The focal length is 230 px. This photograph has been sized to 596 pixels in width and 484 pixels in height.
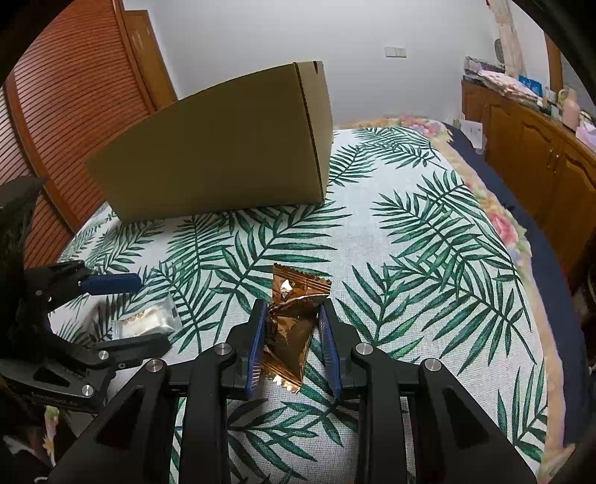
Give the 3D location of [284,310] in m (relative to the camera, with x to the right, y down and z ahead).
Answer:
(-0.004, 0.032, 0.111)

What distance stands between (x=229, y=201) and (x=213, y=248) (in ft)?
0.176

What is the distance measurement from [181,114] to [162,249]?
13.3 centimetres

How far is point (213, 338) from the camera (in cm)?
13.1

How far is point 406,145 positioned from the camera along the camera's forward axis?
25.8 centimetres

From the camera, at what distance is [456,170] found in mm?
625

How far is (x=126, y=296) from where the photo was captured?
17.4 centimetres

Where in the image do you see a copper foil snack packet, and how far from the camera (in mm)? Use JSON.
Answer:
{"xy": [294, 317], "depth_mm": 111}

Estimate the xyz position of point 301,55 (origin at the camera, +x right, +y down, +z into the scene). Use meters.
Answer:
(0.077, -1.489, 1.319)

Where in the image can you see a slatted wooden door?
(56,112)

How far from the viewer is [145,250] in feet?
0.716

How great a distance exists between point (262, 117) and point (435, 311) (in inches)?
6.76

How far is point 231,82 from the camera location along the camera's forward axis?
0.127m

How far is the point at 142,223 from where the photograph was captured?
0.266 m

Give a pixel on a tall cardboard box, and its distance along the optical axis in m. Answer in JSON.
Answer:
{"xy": [231, 149], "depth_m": 0.171}

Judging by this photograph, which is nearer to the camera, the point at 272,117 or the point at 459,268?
the point at 459,268

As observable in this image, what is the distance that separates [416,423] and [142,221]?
0.345 metres

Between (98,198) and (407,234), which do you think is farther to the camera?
(98,198)

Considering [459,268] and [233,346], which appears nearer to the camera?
[233,346]

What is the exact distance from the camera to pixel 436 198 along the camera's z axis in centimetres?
17.4
